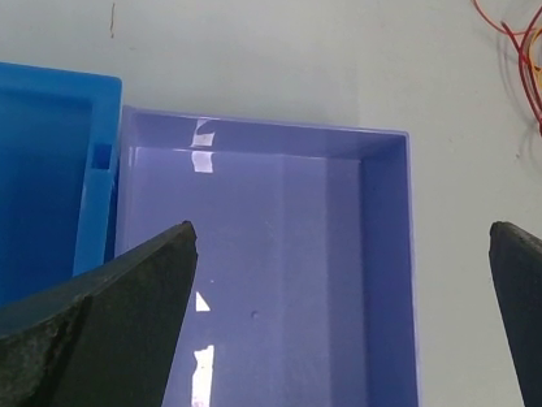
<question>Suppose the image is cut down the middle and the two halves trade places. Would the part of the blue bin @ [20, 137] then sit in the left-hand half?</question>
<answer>No.</answer>
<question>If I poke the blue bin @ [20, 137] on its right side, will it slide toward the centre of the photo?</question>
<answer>No.</answer>
